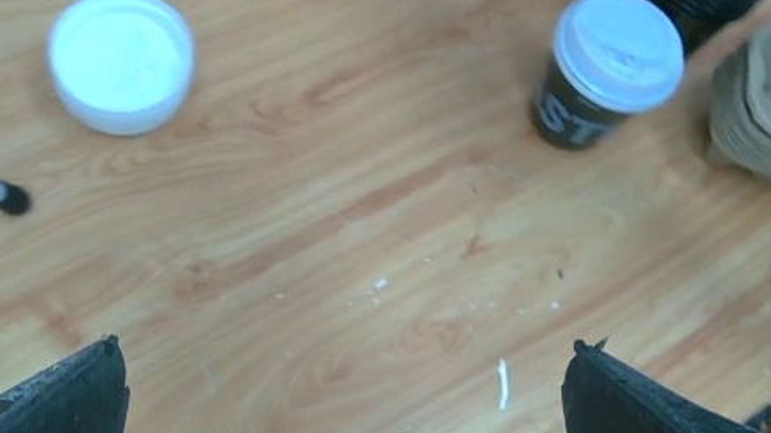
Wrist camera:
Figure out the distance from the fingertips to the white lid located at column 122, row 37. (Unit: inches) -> roughly 16.8 inches
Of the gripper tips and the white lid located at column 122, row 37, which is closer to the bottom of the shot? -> the gripper tips
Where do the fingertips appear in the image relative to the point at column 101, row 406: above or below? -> above
